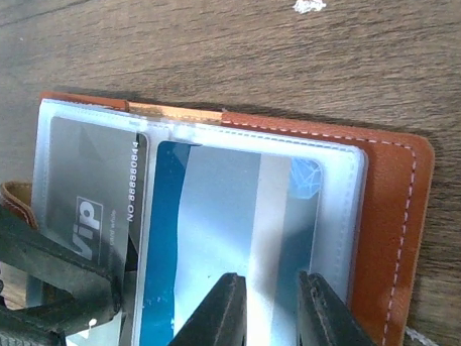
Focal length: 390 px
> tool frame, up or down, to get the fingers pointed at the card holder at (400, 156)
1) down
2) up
2)
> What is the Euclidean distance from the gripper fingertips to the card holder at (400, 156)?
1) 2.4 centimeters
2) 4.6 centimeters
2)
